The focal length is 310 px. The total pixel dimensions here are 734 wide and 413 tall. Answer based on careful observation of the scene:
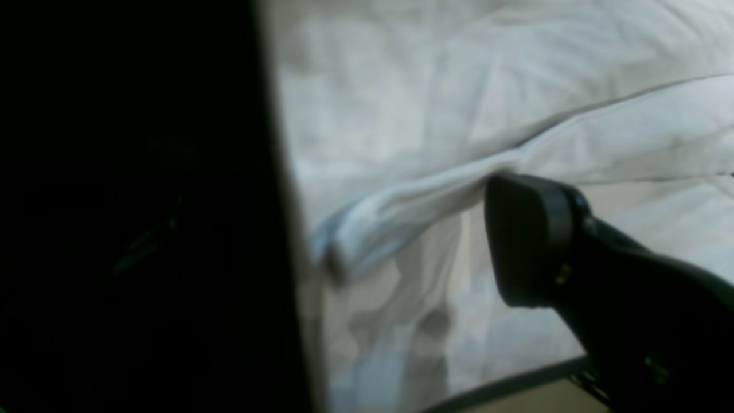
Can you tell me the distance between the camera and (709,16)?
14.8cm

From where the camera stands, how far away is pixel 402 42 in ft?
0.376

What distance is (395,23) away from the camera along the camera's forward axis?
0.369ft

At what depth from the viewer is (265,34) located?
0.338 feet

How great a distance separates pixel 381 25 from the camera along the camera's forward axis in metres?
0.111

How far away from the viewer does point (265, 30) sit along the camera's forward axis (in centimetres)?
10.3

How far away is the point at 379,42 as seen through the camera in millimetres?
112

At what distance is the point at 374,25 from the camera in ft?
0.363

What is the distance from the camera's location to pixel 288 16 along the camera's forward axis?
0.103m
